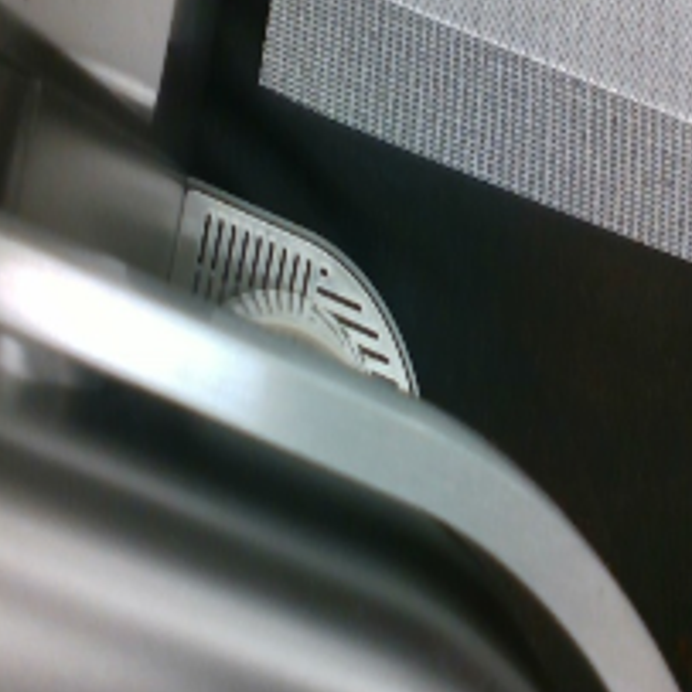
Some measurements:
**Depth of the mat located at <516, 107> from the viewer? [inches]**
15.5 in

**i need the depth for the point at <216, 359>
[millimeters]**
97 mm

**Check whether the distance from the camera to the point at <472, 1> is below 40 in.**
yep

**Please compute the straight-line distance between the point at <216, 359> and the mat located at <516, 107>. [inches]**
12.6 in

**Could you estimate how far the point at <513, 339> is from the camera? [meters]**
0.398 m

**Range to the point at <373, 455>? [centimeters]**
9.8 cm

